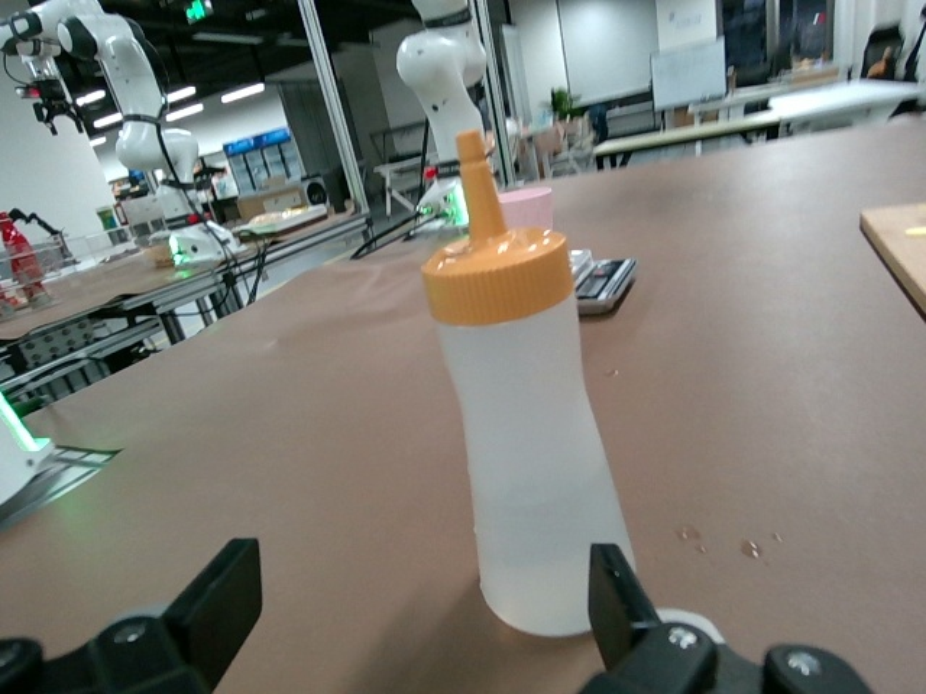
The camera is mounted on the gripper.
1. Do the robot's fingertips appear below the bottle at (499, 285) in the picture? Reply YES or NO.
YES
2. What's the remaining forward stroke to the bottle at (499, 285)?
2.3 centimetres
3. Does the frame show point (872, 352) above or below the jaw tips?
above
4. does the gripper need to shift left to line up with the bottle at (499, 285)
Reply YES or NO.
NO
